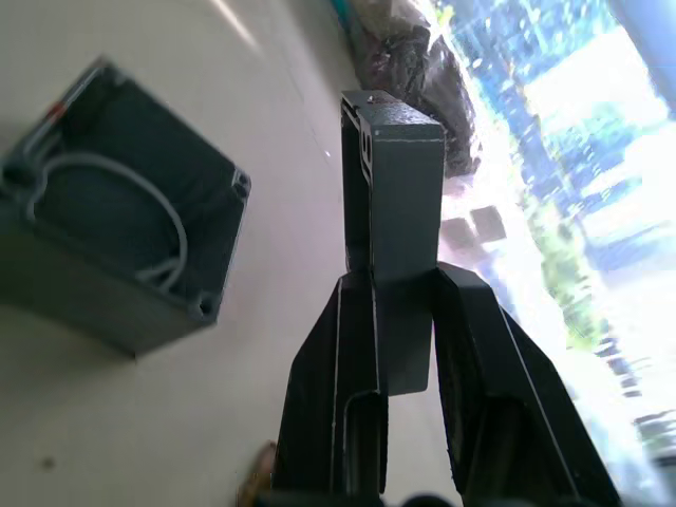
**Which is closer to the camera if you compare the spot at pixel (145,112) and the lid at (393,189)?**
lid at (393,189)

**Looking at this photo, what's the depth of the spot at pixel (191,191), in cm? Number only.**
17.5

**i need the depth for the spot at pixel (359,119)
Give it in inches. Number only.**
4.2

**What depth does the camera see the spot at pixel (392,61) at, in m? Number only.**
0.455

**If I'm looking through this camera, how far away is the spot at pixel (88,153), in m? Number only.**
0.150

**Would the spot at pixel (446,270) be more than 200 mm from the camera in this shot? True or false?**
False.

